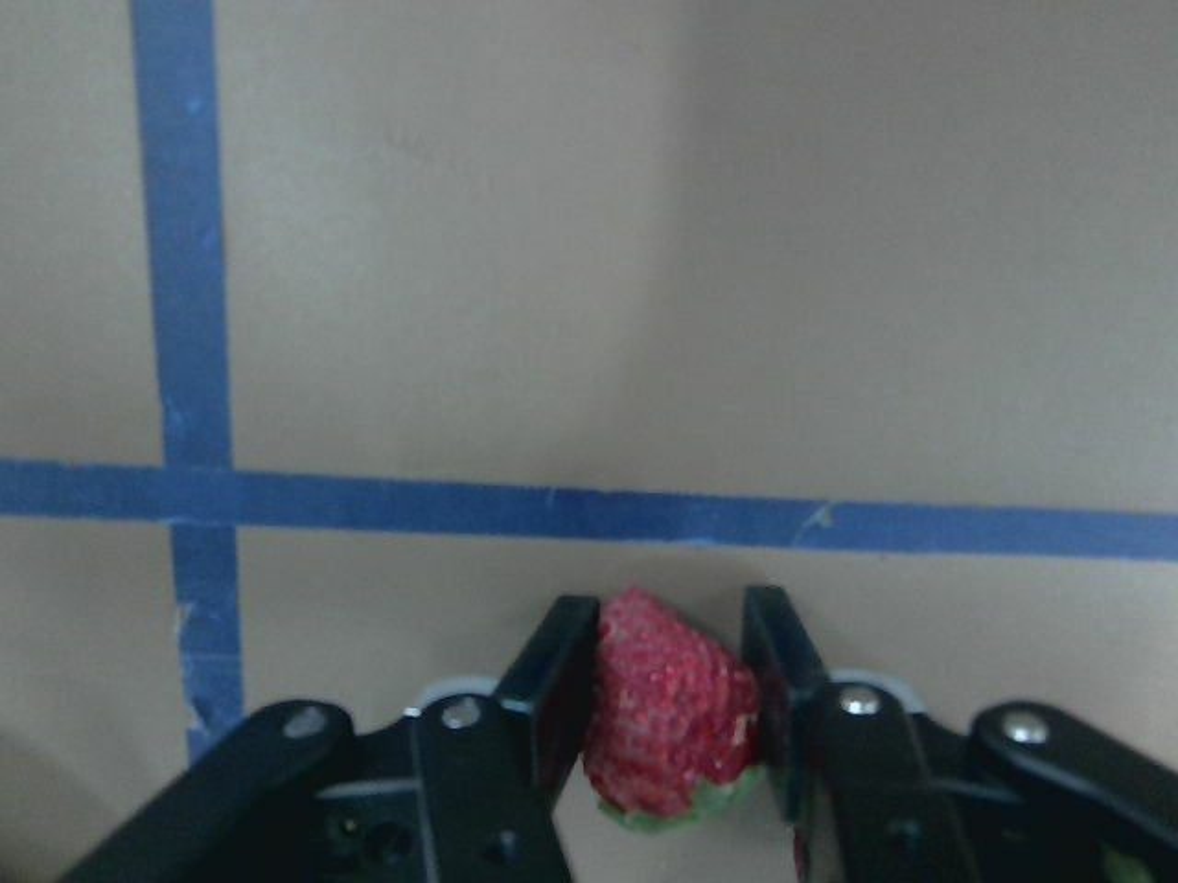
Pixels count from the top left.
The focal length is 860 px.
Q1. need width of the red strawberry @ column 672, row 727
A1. Around 2.5 cm across.

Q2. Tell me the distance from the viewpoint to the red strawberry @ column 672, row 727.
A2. I'd say 12.7 cm.

